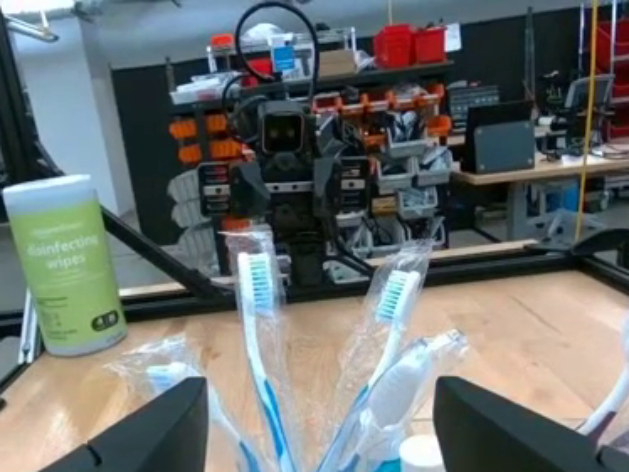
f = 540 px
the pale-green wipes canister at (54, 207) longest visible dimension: 8.3 in.
